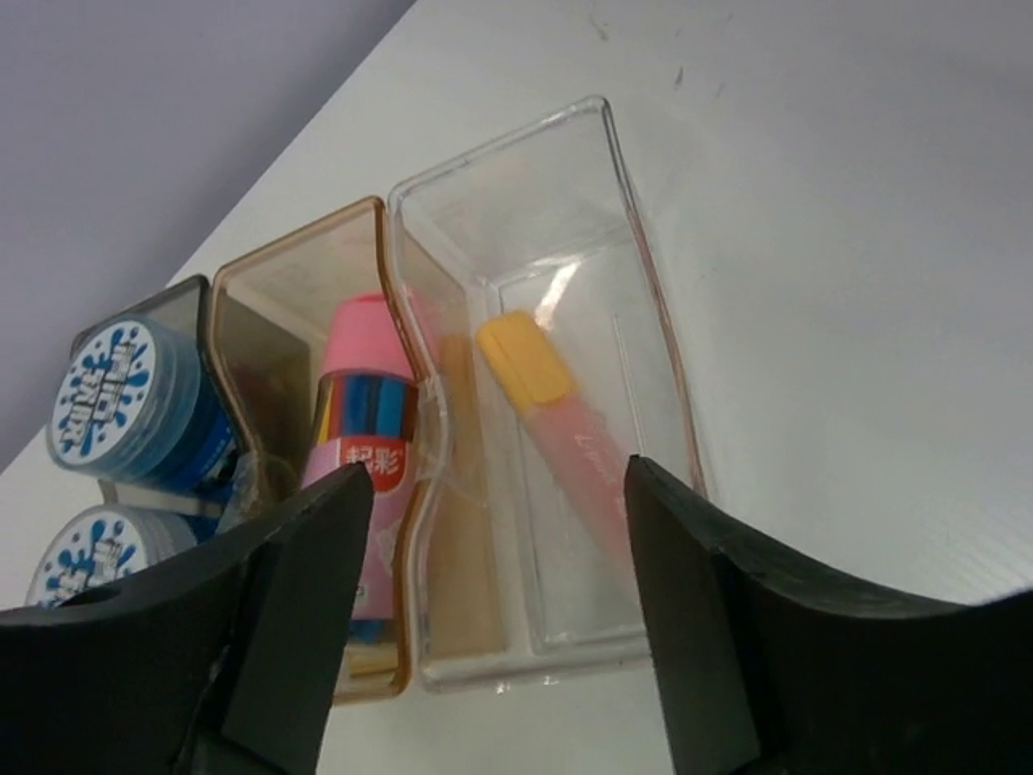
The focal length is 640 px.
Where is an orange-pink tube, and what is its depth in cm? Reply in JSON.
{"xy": [557, 420], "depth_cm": 21.4}
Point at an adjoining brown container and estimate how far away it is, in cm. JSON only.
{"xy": [267, 291], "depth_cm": 25.1}
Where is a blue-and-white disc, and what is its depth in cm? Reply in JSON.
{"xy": [121, 380], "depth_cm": 23.3}
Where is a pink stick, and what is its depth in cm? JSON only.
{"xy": [363, 404], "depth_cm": 22.1}
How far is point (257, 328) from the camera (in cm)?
25.3
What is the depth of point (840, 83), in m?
0.227
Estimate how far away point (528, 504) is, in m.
0.225
